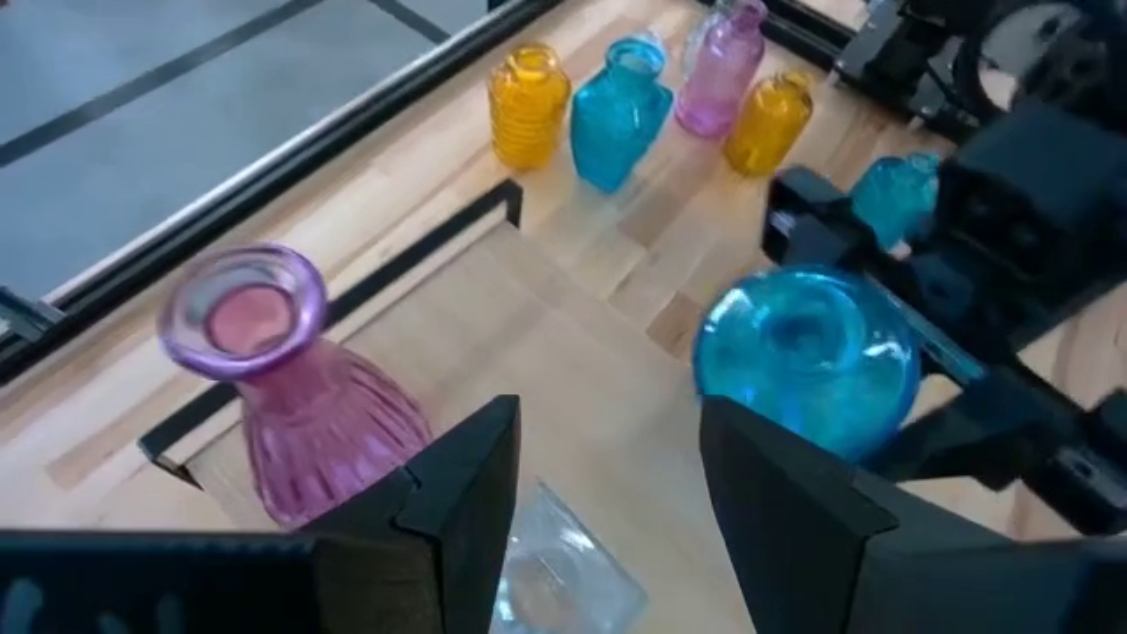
> Would the flared lip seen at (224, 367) have a bigger row number than the tall pink ribbed vase seen at (729, 55) in an image array where row 0 is the top?
yes
> To set a block down between the tall pink ribbed vase seen at (729, 55) and the flared lip in the image, which side of the flared lip should it go on, left or right?
right
> If someone said the tall pink ribbed vase seen at (729, 55) is nearer the camera than the flared lip, would they be wrong or right?
wrong
> To make space for a caption beside the tall pink ribbed vase seen at (729, 55), away from the flared lip, should the image be padded on the left or right edge?
right
> Would an on-camera flash light the tall pink ribbed vase seen at (729, 55) more strongly than the flared lip?
no
